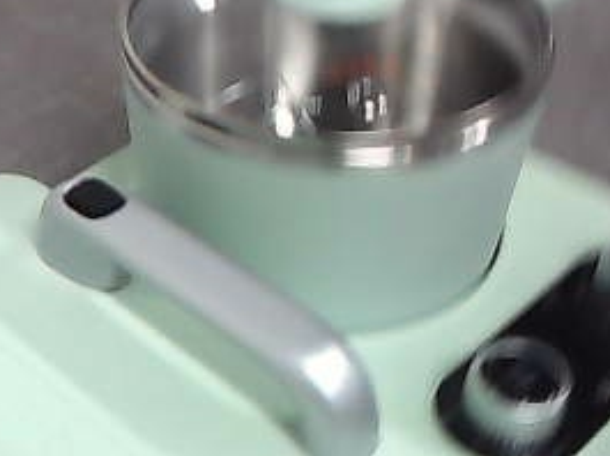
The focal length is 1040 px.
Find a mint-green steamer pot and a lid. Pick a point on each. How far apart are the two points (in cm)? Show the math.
Mint-green steamer pot: pixel (374, 219), depth: about 35.1 cm
Lid: pixel (328, 35), depth: about 37.3 cm
Offset in the image plane: about 6.9 cm
Depth offset = 37.3 - 35.1 = 2.2 cm
Straight-line distance = sqrt(offset in the image plane^2 + depth offset^2) = sqrt(6.9^2 + 2.2^2) = 7.2 cm
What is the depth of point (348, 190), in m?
0.342
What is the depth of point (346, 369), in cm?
30.0
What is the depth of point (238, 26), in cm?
43.1
